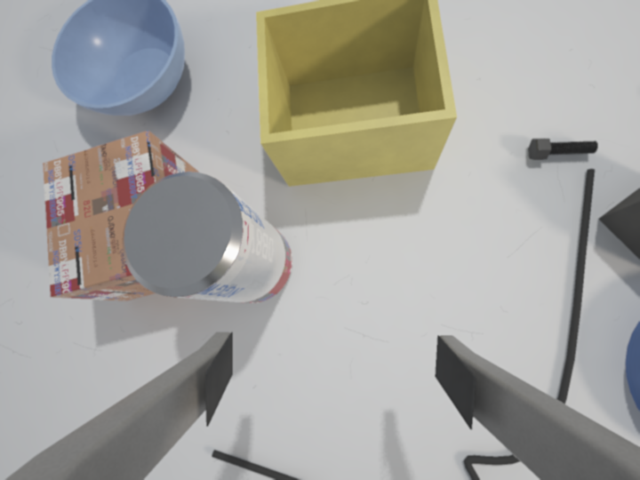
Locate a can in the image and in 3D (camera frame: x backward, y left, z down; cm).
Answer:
[204, 243], at (-17.4, 5.7, 0.2)

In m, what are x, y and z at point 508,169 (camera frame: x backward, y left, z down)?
(-0.281, -0.150, -0.056)

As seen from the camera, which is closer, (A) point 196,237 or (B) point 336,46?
(A) point 196,237

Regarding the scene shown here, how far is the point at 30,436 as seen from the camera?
0.964 ft

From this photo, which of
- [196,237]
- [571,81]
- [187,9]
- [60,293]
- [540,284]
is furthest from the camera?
[187,9]

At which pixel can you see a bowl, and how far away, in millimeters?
(119, 55), 350 millimeters

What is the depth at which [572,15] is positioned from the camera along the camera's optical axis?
0.30 metres

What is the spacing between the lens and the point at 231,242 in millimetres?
173

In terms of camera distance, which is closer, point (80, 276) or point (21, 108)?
point (80, 276)

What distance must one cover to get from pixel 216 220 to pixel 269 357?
0.478 feet

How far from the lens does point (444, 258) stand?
10.81 inches

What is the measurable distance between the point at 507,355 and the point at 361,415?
114 millimetres

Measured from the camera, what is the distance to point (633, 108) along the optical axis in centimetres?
27.7

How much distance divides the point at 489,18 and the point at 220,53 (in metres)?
0.25

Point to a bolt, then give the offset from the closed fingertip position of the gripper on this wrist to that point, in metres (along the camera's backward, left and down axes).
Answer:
(559,148), offset (-0.107, -0.174, -0.121)

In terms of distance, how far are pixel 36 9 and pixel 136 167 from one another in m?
0.32

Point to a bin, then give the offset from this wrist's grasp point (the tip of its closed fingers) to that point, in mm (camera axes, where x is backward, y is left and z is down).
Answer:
[351,84], offset (-153, -21, -190)

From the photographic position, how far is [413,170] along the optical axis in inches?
11.34

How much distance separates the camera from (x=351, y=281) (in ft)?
0.92

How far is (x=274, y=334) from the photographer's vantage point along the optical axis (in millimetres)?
282

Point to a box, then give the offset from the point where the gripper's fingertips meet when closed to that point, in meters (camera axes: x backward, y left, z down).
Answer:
(100, 213), offset (-0.080, 0.156, -0.070)

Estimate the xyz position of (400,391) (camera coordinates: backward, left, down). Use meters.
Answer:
(-0.260, -0.059, 0.112)
